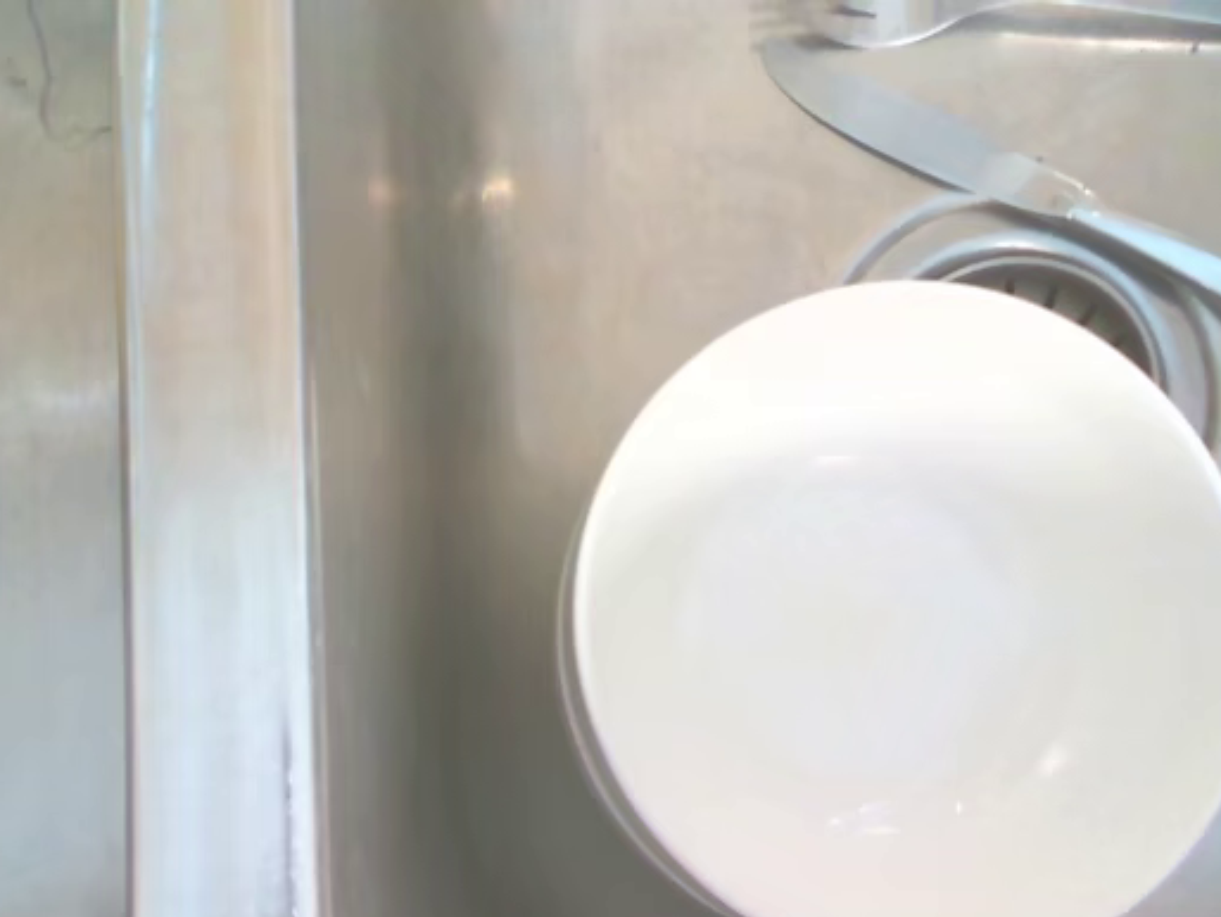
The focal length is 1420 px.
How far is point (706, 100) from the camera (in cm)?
41.7
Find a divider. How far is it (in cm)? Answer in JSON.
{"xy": [214, 597], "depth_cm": 23.2}
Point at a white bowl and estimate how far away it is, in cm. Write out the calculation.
Pixel: (913, 618)
Endpoints: (670, 379), (1165, 875)
Apparent size = √((1165 - 670)² + (875 - 379)²) = 701 px
Actual size ≈ 15.4 cm
Distance = focal length × actual size / apparent size = 1420 × 15.4 / 701 = 31.2 cm
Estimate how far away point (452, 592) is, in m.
0.406
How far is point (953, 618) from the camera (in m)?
0.340
